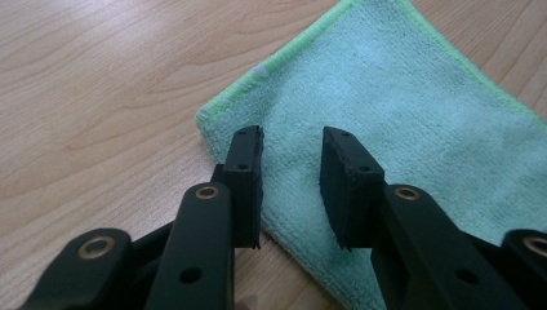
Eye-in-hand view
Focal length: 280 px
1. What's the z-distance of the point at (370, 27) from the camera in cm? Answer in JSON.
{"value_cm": 13.9}
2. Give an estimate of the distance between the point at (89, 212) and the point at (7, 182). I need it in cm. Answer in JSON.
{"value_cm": 3.5}
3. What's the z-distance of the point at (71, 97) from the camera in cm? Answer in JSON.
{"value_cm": 12.2}
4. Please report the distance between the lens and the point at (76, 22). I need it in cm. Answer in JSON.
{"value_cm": 13.7}
